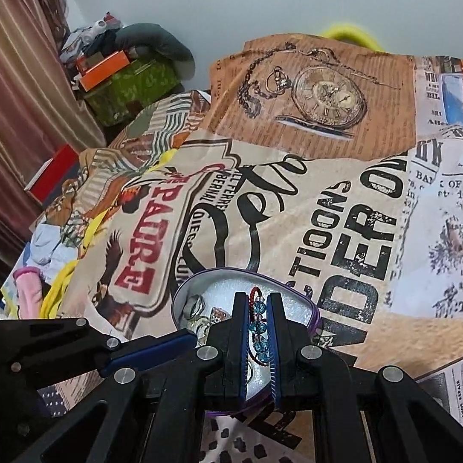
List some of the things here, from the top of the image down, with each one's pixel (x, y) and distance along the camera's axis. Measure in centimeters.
yellow ring: [351, 33]; 83.7 cm
orange box: [118, 60]; 99.9 cm
red box: [50, 174]; 85.5 cm
white cloth: [47, 253]; 58.1 cm
purple oval container: [217, 287]; 18.4 cm
silver ring: [194, 306]; 18.2 cm

